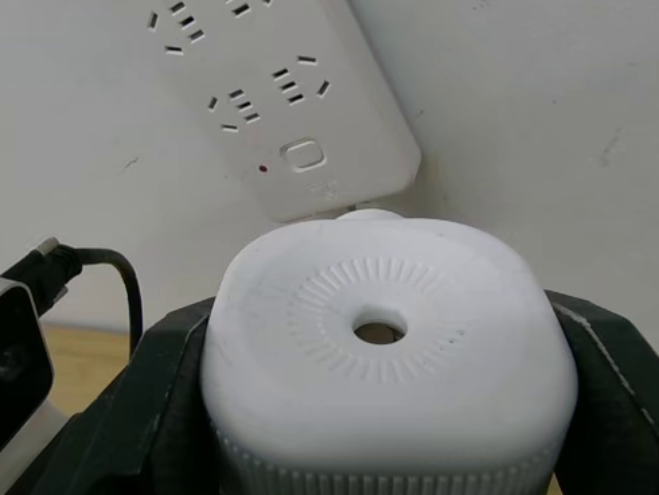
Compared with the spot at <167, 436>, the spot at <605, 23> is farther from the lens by 100mm.
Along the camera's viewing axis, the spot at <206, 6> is 170mm out.
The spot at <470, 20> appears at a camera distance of 175mm.
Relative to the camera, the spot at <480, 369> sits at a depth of 70mm.
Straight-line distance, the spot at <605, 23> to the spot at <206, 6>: 126mm.
